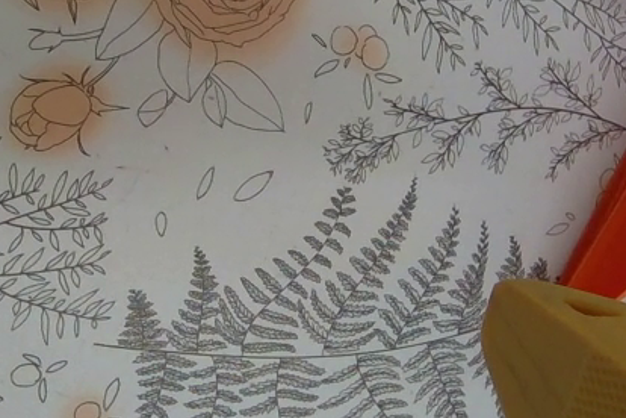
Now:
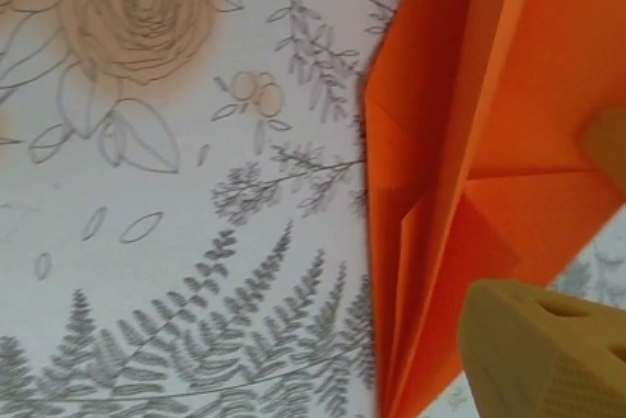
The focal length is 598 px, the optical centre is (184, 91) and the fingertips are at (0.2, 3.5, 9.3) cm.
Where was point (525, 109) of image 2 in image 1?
out of view
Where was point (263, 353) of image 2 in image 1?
[402, 318]
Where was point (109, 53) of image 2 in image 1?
[201, 19]
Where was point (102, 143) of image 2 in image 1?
[204, 105]
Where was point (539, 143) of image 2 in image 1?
out of view
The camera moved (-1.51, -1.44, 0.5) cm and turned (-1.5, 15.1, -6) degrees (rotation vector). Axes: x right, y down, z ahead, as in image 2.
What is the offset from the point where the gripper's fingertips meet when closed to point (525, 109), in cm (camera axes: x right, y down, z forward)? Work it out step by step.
In image 1: out of view, so can't triangulate
Depth by eye ≈ 19.7 cm
Right of the camera ≈ 11.4 cm
Down from the camera ≈ 0.6 cm
Offset = (right, down, depth) - fingertips = (11.4, 0.6, 19.7) - (0.2, 3.5, 9.3) = (11.2, -2.9, 10.4) cm
If I closed now, would that point be between the fingertips? no
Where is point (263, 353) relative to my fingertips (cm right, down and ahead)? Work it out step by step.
In image 1: (402, 318)
Lens distortion: small
Corrected for the turn = (402, 318) rotated by (1.5, -15.1, 6) degrees = (213, 301)
Disparity in y = 301 - 353 = -52 px
Pixels from centre = 301 - 91 = 210 px
Depth = (focal length × move down - pixels from centre × move ahead) / disparity = (598 × (-1.44) - 210 × 0.5) / (-52) = (-861.12 - 105) / (-52) = -966.12 / (-52) = 18.6 cm
Right of the camera = (x - centre x) × depth / focal length = (263 - 184) × 18.6 / 598 = 2.5 cm
Down from the camera = (y - centre y) × depth / focal length = (353 - 91) × 18.6 / 598 = 8.1 cm
Offset = (right, down, depth) - fingertips = (2.5, 8.1, 18.6) - (0.2, 3.5, 9.3) = (2.3, 4.6, 9.3) cm
If I closed now, would that point be between the fingertips? no
